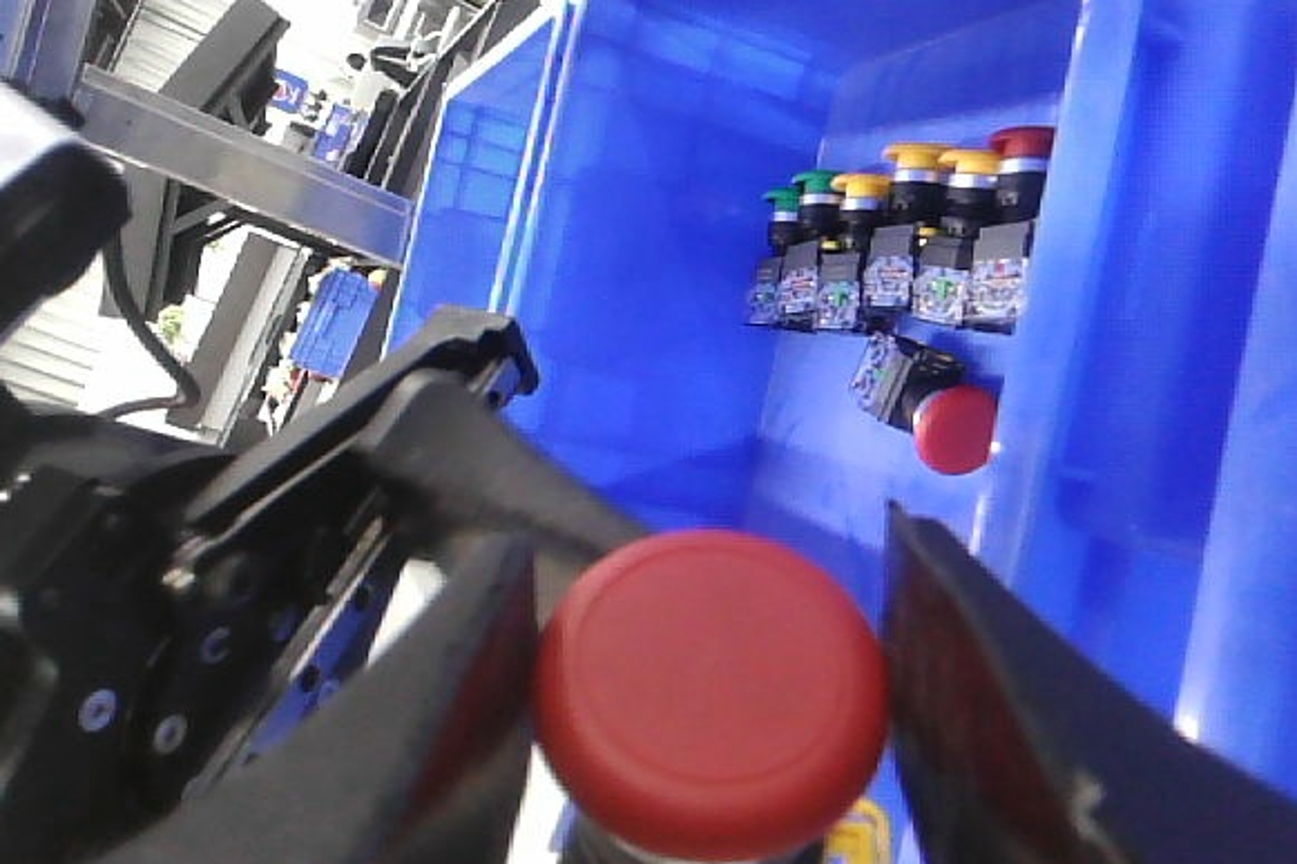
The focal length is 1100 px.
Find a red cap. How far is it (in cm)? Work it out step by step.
Pixel: (708, 682)
Opposite edges: (534, 695), (885, 695)
Apparent size = 885 - 534 = 351 px
Physical size ≈ 3.3 cm
Distance from the camera = focal length × physical size / apparent size = 1100 × 3.3 / 351 = 10.3 cm
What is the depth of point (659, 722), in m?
0.10
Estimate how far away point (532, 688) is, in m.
0.10
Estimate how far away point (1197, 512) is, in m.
0.20
